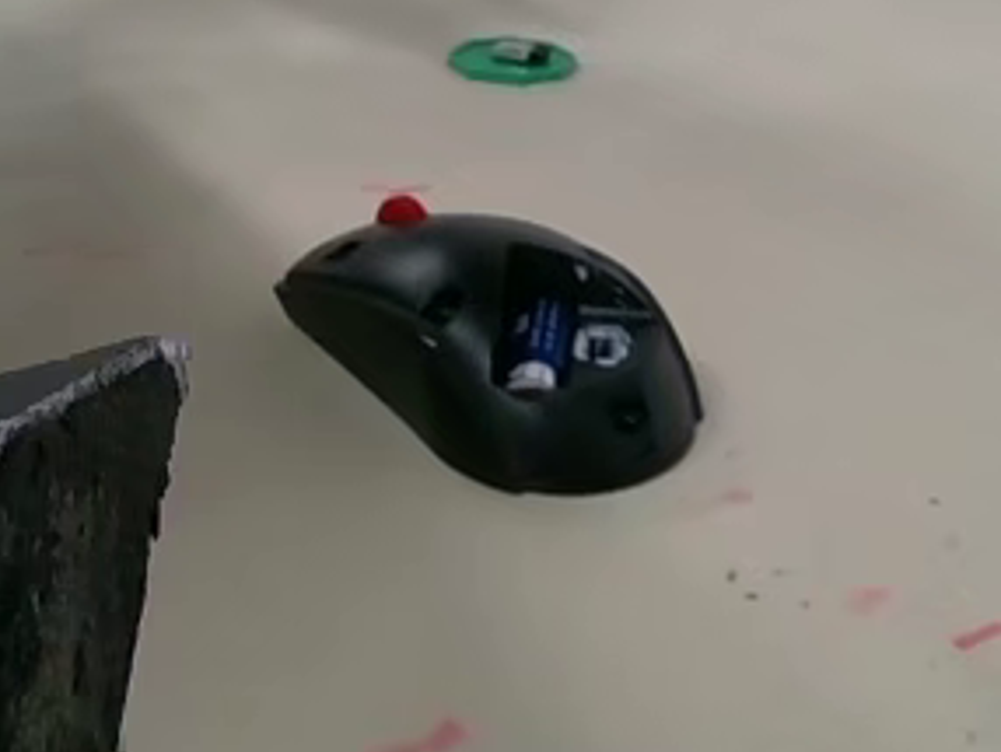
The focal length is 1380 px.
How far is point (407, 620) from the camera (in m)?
0.236
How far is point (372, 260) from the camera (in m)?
0.308
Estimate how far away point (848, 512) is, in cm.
27.1
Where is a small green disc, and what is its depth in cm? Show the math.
Pixel: (523, 61)
Opposite edges: (453, 54), (575, 68)
Size in pixels = √((575 − 453)² + (68 − 54)²) = 123 px
True size ≈ 4.6 cm
Distance from the camera = focal length × true size / size in pixels = 1380 × 4.6 / 123 = 51.6 cm
